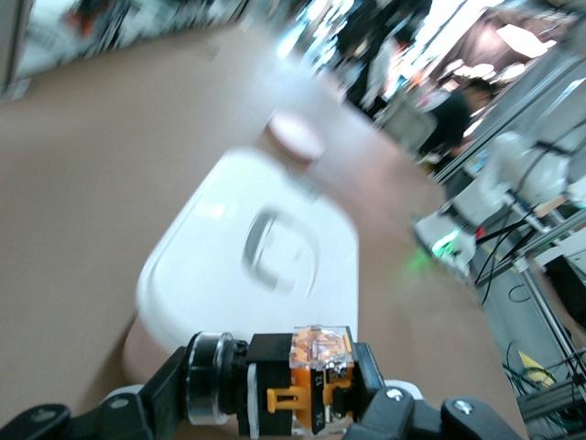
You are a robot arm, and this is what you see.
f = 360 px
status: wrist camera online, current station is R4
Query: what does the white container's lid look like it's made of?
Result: smooth, glossy plastic
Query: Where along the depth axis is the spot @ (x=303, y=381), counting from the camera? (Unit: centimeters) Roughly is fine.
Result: approx. 13 centimeters
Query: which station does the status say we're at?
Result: the status says the current station is R4.
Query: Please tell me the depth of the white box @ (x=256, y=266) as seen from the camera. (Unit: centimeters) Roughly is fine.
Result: approx. 39 centimeters
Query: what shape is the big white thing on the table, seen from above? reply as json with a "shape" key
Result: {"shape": "rounded rectangle"}
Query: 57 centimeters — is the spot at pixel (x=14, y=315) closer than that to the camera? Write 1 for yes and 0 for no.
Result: 1
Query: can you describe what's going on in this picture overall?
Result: a gripper with black and orange parts is at the bottom of the view, right by a white container with a rounded lid on a brownish table. a small round pinkish-white object sits just past the container, and a white robot arm with a green light is off to the right. the background is a blurry, cluttered workspace with a person in dark clothes.
